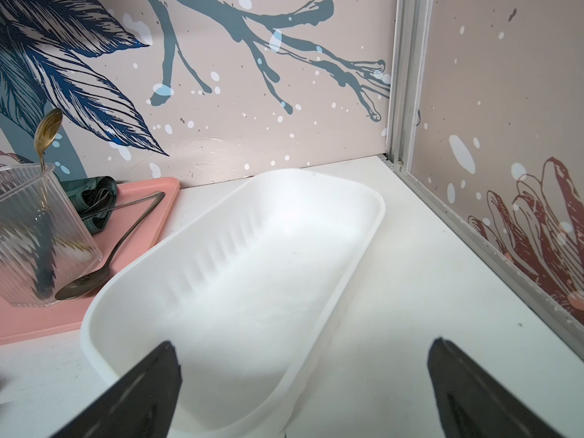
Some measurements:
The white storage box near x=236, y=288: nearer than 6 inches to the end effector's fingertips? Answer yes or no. No
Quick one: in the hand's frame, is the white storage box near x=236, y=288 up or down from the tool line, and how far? Down: 4.2 inches
